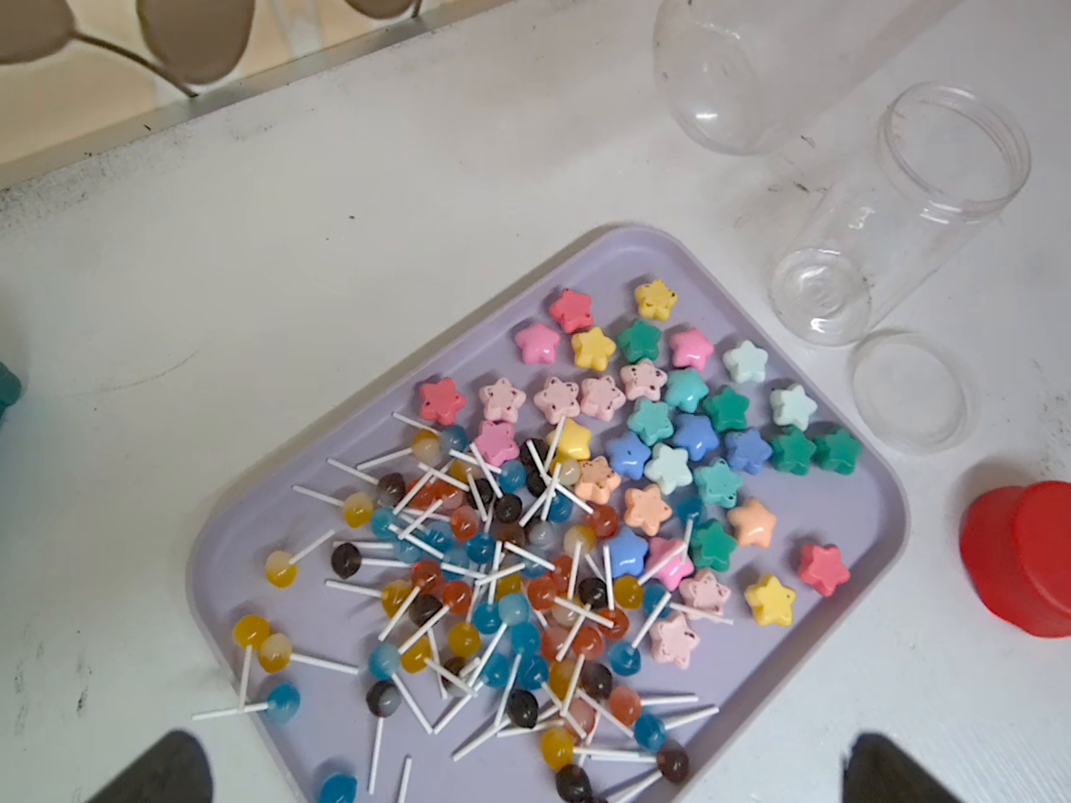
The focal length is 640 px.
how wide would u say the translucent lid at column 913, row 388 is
7.1 cm.
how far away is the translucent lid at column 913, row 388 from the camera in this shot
36.1 cm.
